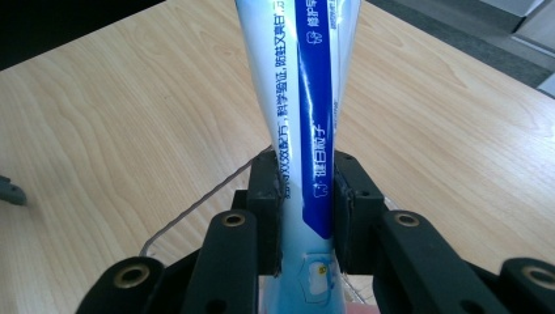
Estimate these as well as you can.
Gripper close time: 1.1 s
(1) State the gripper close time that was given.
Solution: 1.1 s
(2) Distance of pixel [83, 54] from the lens in centimeters? Format: JSON
Solution: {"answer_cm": 35.7}
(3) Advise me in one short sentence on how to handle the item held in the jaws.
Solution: Grip it gently so that its contents aren't squeezed out.
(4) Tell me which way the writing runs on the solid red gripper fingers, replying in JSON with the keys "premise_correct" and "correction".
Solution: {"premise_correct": false, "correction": "The gripper fingers are black, not red, and no writing is visible on them."}
(5) For this image, determine the depth of the tube seen at [308, 104]. [centimeters] Format: JSON
Solution: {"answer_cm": 7.8}
(6) What's the straight distance from the tube seen at [308, 104] over to pixel [87, 220] in centimeters? Format: JSON
Solution: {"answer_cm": 24.1}
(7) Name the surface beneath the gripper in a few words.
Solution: A light wood-grain tabletop
(8) In this image, is pixel [121, 236] over 10 cm away from the camera? Format: JSON
Solution: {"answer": true}
